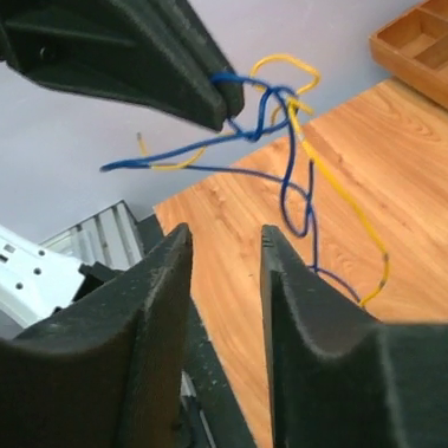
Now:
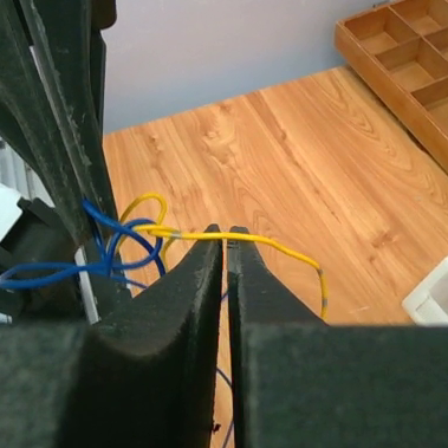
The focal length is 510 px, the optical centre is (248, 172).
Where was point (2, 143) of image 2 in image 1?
[80, 226]
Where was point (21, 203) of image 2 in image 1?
[83, 270]
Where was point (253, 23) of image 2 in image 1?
[287, 59]
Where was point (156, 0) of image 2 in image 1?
hidden
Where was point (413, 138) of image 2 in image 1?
out of view
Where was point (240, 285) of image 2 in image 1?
on the gripper
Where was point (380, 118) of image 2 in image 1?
[437, 119]
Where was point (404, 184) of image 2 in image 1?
out of view
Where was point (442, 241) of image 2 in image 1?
out of view
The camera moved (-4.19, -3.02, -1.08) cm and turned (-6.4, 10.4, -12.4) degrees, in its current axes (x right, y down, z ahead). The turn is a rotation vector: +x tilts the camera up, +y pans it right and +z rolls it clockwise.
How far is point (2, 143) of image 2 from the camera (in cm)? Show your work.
Same point in image 1: (80, 226)
Lens distortion: small
Corrected for the turn = (80, 226) rotated by (6.4, -10.4, 12.4) degrees = (-32, 120)
Parallax in x = -32 - 2 = -34 px
Pixels from centre = -32 - 248 = -280 px
Depth = (focal length × move right - pixels from centre × move ahead) / parallax = (510 × (-4.19) - (-280) × (-1.08)) / (-34) = (-2136.9 - 302.4) / (-34) = -2439.3 / (-34) = 71.7 cm
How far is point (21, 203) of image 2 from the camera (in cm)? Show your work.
Same point in image 1: (83, 270)
Lens distortion: small
Corrected for the turn = (83, 270) rotated by (6.4, -10.4, 12.4) degrees = (-36, 167)
Parallax in x = -36 - 21 = -57 px
Pixels from centre = -36 - 248 = -284 px
Depth = (focal length × move right - pixels from centre × move ahead) / parallax = (510 × (-4.19) - (-284) × (-1.08)) / (-57) = (-2136.9 - 306.72) / (-57) = -2443.62 / (-57) = 42.9 cm
